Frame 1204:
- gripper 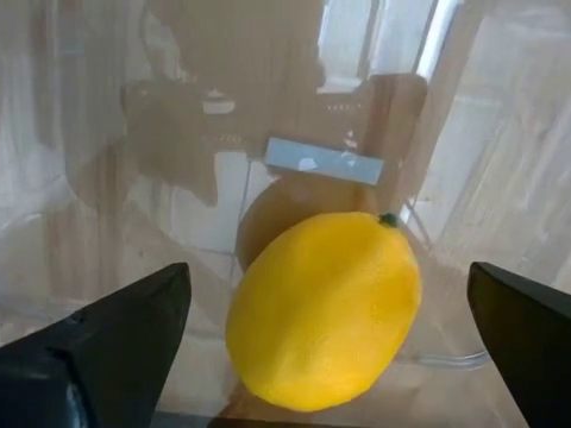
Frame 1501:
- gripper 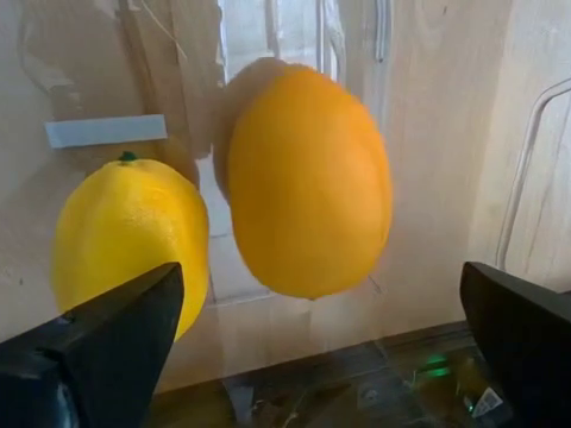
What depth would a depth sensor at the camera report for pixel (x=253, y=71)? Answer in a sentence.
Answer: I'd estimate 14.9 cm.
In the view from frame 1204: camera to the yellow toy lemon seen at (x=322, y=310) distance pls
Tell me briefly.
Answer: About 9.9 cm from the camera.
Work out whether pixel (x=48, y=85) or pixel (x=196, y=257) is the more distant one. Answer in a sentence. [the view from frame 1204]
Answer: That would be pixel (x=196, y=257).
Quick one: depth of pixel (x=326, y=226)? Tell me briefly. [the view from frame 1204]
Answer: Estimated at 10.9 cm.
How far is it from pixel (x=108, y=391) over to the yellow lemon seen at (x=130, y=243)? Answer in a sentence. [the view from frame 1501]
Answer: It's about 4.4 cm.
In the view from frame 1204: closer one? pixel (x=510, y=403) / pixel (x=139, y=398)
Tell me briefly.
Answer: Looks like pixel (x=139, y=398).
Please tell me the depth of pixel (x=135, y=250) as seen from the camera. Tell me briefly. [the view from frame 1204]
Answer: About 14.4 cm from the camera.
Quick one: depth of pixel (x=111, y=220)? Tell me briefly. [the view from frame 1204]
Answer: Looks like 13.8 cm.
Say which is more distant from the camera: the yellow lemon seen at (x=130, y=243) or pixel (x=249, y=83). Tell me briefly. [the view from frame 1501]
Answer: Looks like pixel (x=249, y=83).
